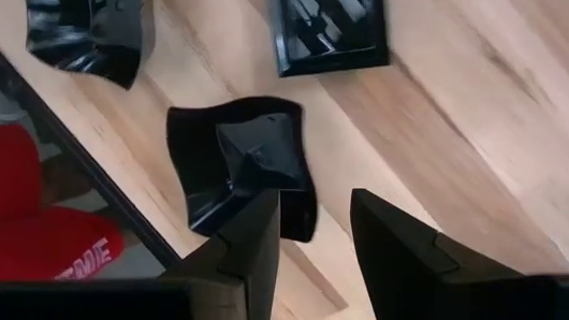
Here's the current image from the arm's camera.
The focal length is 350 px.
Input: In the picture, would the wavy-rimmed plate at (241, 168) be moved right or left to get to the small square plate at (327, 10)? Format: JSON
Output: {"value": "right"}
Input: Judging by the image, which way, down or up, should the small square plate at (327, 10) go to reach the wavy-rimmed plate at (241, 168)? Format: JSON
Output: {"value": "down"}
